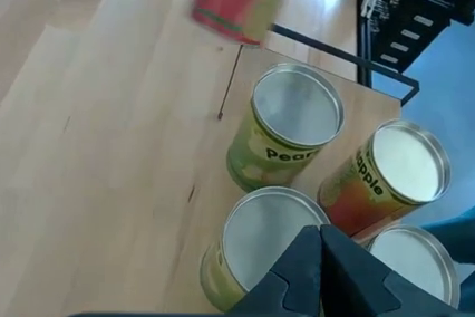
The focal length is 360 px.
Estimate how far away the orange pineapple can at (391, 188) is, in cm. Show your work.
Actual span ≈ 5.8 cm
Edges: (356, 152), (412, 210)
Span in pixels = √((412 − 356)² + (210 − 152)²) = 81 px
Distance from the camera = focal length × actual span ÷ span in pixels = 360 × 5.8 ÷ 81 = 25.8 cm
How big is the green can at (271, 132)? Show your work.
Actual span ≈ 11.2 cm
Edges: (231, 175), (324, 79)
Span in pixels = √((324 − 231)² + (175 − 79)²) = 134 px
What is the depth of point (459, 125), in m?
1.896
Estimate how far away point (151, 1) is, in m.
0.561
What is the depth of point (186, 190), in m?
0.456
